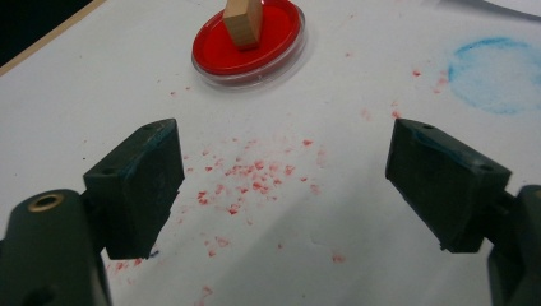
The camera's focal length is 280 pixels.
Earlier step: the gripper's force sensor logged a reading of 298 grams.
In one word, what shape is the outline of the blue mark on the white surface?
Round
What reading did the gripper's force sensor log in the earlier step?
The force sensor logged a reading of 298 grams.
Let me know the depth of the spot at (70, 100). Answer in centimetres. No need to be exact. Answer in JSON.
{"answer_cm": 23}
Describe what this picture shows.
Two dark gripper jaws are open over a white surface with red marks and a blue smudge, and a small wooden block sits on a round red dish behind them.
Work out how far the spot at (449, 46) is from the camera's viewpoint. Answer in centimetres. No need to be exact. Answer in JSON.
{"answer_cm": 15}
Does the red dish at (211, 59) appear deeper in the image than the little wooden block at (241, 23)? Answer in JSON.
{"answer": true}
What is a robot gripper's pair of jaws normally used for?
Grasping and holding objects
